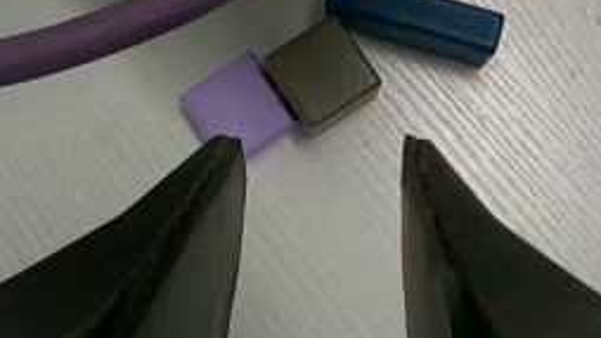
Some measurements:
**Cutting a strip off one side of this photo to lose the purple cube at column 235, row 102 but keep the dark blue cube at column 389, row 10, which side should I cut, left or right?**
left

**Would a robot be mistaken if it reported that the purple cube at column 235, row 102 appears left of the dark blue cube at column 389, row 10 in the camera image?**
no

